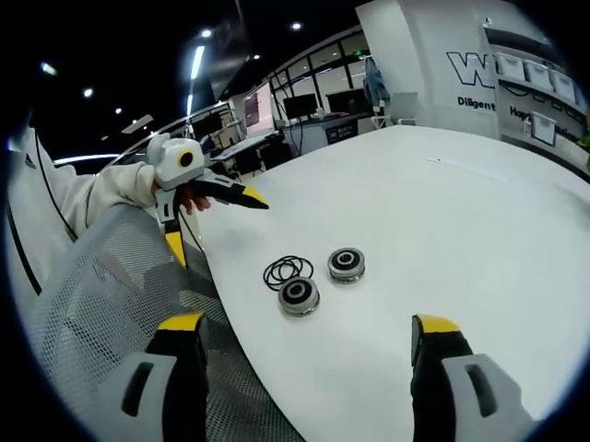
**Question:** distance camera pixel (368, 135)
(A) 3 ft
(B) 1 ft
**Answer:** (A)

**Question:** distance camera pixel (147, 133)
(A) 11 ft
(B) 8 ft
**Answer:** (A)

**Question:** distance camera pixel (214, 110)
(A) 13 ft
(B) 22 ft
**Answer:** (A)

**Question:** distance camera pixel (218, 127)
(A) 10 ft
(B) 20 ft
**Answer:** (A)

**Question:** distance camera pixel (338, 125)
(A) 3 ft
(B) 5 ft
(C) 7 ft
(D) 2 ft
**Answer:** (C)

**Question:** distance camera pixel (376, 97)
(A) 4 ft
(B) 6 ft
(C) 11 ft
(D) 19 ft
**Answer:** (B)

**Question:** For this image, is pixel (466, 251) less than 1 ft away from the camera?
(A) Yes
(B) No
**Answer:** (A)

